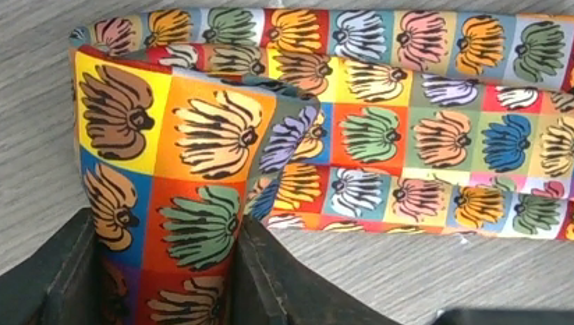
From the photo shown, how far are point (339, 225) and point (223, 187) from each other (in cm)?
9.7

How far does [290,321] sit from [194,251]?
39mm

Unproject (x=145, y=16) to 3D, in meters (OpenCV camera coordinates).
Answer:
(-0.042, -0.044, 0.174)

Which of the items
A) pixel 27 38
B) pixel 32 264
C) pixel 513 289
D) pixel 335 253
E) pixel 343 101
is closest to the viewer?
pixel 32 264

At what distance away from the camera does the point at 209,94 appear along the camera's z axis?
0.360 ft

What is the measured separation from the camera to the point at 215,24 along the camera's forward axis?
0.182 m

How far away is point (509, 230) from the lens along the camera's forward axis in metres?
0.227

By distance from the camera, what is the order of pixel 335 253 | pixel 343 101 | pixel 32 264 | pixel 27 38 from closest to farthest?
pixel 32 264, pixel 27 38, pixel 343 101, pixel 335 253

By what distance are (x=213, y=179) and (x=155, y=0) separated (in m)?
0.087

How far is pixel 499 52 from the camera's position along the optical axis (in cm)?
21.3

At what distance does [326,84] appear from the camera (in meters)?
0.191

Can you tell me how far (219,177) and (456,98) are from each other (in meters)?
0.112

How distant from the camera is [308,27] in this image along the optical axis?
18.8 centimetres

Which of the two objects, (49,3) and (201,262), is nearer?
(201,262)

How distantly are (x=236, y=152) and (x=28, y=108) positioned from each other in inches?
3.56

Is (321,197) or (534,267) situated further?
(534,267)

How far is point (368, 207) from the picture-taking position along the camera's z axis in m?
0.207

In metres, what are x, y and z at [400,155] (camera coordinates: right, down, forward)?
(0.035, -0.002, 0.202)

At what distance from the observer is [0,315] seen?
0.077 m

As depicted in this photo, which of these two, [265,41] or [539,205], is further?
[539,205]

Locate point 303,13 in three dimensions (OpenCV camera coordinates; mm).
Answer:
(4, -46, 188)

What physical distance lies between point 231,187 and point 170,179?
1.3 centimetres

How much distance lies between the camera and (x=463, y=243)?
230 mm
